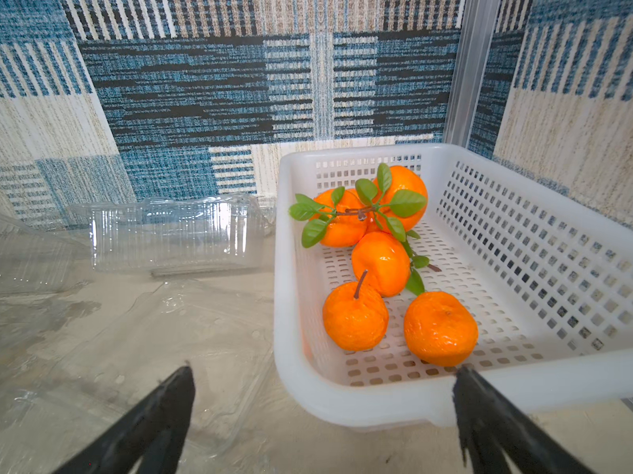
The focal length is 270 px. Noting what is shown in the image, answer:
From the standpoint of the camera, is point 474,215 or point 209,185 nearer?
point 474,215

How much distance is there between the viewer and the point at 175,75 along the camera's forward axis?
40.2 centimetres

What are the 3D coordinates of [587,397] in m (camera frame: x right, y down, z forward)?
(0.115, 0.064, 0.109)

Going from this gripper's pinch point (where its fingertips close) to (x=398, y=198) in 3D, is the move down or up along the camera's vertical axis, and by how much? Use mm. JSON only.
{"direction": "up", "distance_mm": 82}

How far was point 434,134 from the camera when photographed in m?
0.464

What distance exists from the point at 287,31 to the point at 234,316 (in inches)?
14.71

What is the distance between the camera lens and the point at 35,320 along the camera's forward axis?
0.987 ft

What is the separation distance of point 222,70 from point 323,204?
29.6cm

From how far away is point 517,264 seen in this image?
268 millimetres

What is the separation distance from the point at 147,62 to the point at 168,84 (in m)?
0.034

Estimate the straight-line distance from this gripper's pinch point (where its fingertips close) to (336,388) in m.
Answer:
0.025

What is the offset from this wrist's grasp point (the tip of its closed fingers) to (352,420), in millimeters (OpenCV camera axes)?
(11, 18, 10)

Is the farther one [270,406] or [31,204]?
[31,204]

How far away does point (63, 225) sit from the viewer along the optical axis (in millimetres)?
477

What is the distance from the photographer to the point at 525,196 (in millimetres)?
266

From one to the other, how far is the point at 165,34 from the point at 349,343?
0.450 meters

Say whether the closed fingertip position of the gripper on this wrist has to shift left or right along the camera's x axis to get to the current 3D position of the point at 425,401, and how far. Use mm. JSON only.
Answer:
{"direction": "right", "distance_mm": 41}

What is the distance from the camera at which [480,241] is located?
0.317m

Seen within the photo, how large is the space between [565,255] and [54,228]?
2.324 feet

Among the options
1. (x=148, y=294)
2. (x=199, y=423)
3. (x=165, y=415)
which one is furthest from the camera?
(x=148, y=294)

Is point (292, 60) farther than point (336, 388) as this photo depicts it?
Yes

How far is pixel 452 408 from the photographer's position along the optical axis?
4.19 inches

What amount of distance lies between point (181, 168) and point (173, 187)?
0.125 ft

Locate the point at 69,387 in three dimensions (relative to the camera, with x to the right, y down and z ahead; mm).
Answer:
(-212, 121, 236)

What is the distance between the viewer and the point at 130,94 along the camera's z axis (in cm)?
40.9

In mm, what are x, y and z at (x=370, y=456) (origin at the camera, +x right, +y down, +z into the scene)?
(38, 143, 185)

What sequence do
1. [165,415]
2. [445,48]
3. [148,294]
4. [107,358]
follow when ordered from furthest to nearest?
[445,48] > [148,294] > [107,358] > [165,415]
